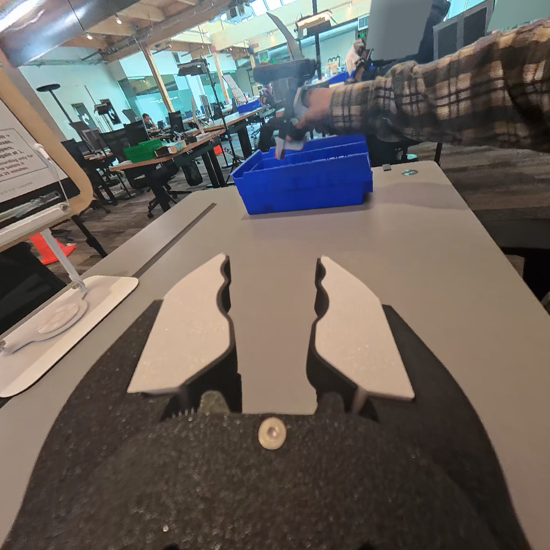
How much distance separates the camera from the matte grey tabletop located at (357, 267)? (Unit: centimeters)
33.7 centimeters, roughly.
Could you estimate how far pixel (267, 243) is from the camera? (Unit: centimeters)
44.4 centimeters.
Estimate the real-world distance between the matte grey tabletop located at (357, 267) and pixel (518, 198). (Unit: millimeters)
Looks like 2139 millimeters.
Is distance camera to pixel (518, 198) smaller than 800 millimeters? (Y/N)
N
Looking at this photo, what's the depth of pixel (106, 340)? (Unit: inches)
I'd estimate 13.1 inches.
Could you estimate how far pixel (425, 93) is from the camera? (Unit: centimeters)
Looks like 37.0 centimeters.
